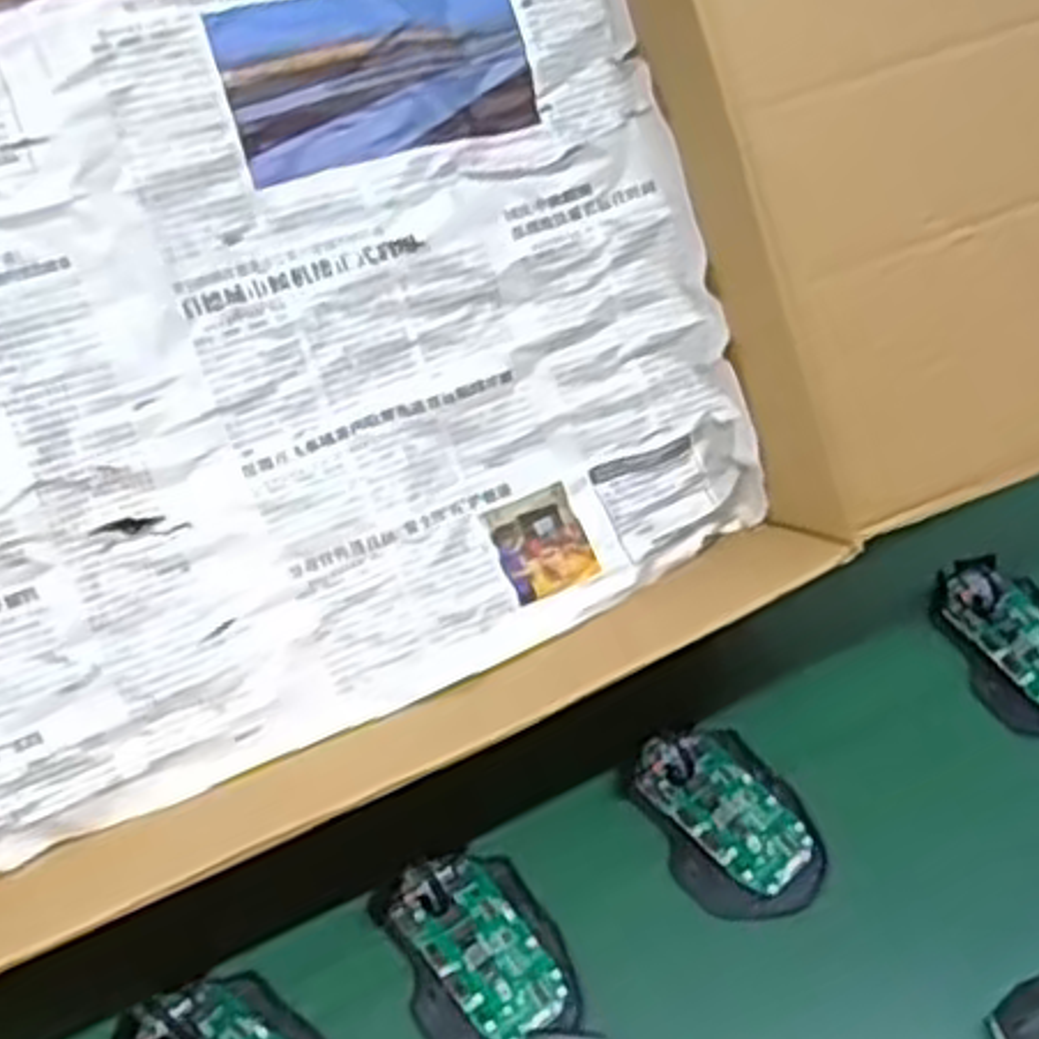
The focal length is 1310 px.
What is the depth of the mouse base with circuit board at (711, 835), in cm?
65.7
